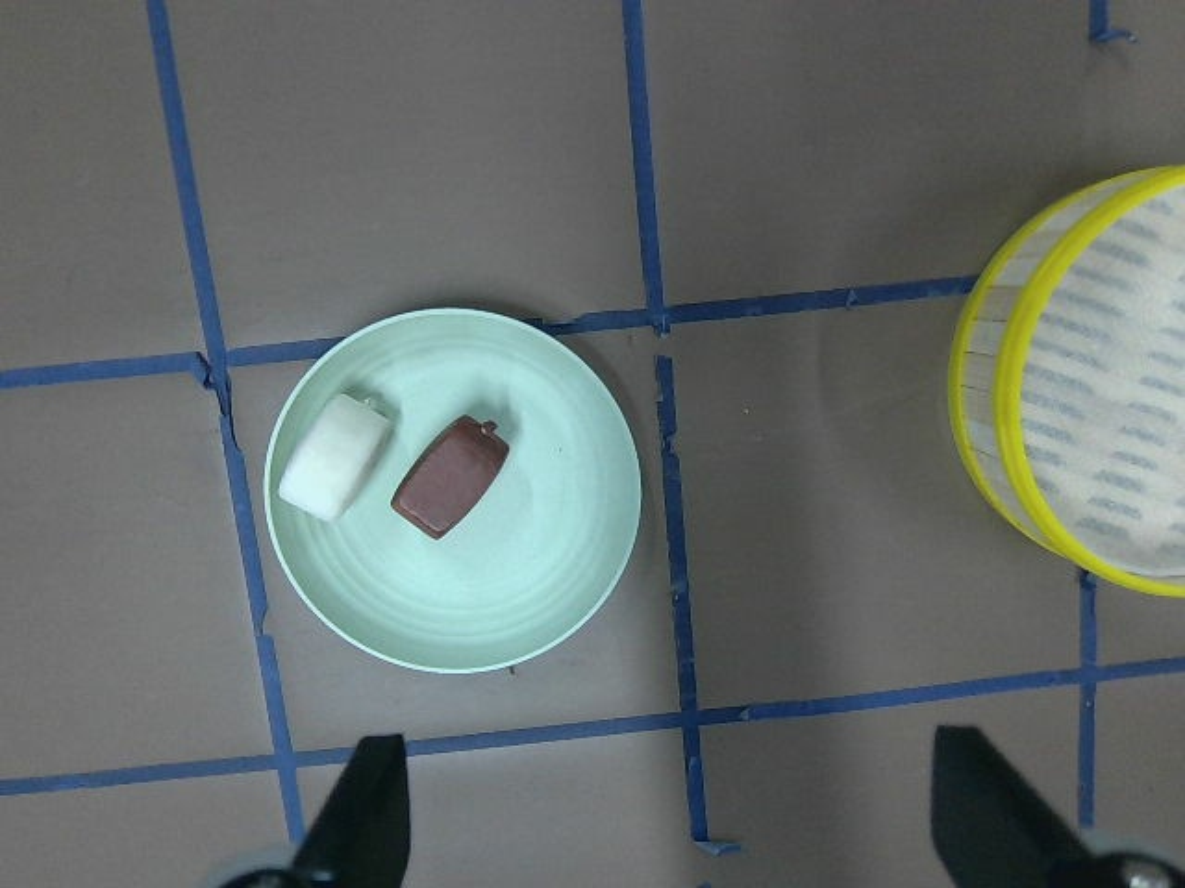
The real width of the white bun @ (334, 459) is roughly 0.038 m.
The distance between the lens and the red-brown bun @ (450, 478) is 0.438 m.
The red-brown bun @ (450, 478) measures 0.038 m across.
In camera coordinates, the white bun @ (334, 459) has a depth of 0.439 m.
